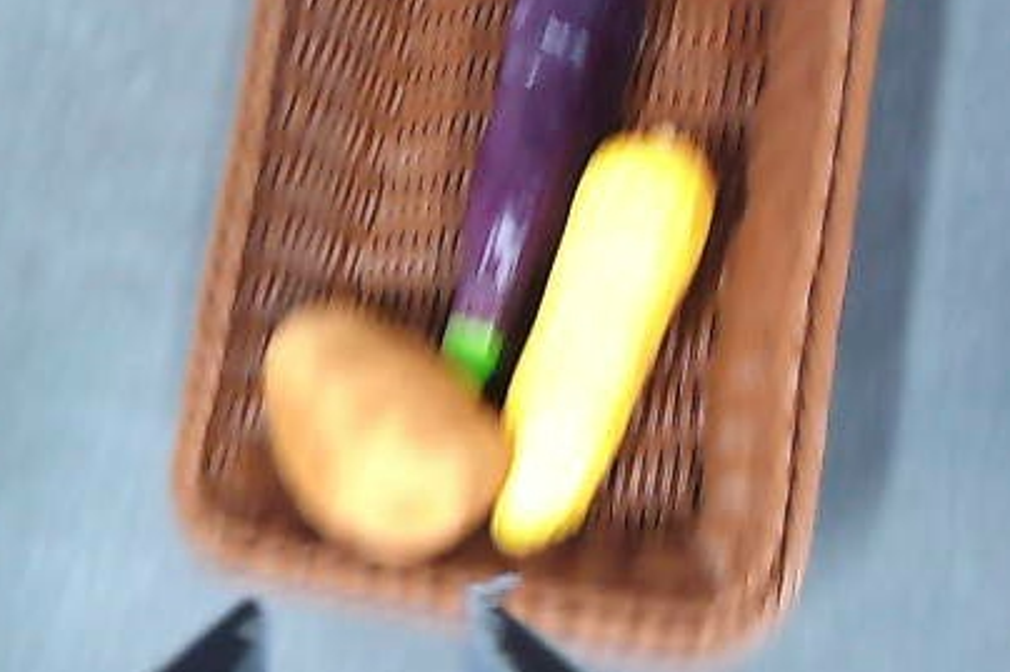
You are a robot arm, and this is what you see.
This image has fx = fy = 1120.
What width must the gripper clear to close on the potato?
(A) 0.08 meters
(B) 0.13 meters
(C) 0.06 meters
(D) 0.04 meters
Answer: (A)
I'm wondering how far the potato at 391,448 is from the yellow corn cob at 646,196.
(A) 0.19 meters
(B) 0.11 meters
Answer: (B)
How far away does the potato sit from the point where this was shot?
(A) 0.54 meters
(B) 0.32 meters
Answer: (B)
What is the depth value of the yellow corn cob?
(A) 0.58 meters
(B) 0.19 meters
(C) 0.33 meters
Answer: (C)
